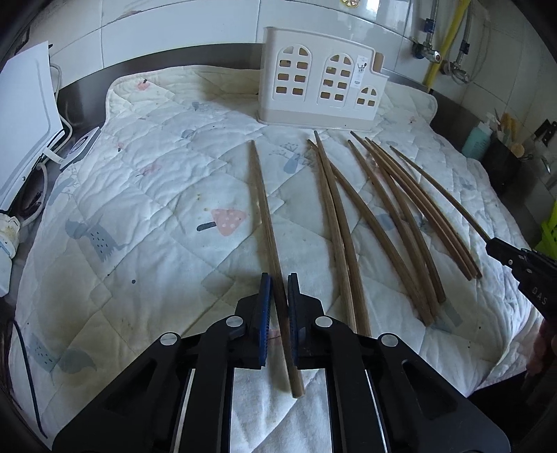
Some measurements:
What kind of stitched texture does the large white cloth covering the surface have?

Quilted

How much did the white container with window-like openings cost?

Can't tell from the photo

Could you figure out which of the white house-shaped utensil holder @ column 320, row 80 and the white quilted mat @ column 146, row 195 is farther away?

the white house-shaped utensil holder

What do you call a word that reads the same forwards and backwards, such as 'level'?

It is called a palindrome.

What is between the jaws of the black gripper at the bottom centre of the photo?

A thin brown stick

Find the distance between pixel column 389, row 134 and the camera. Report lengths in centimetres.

33.2 centimetres

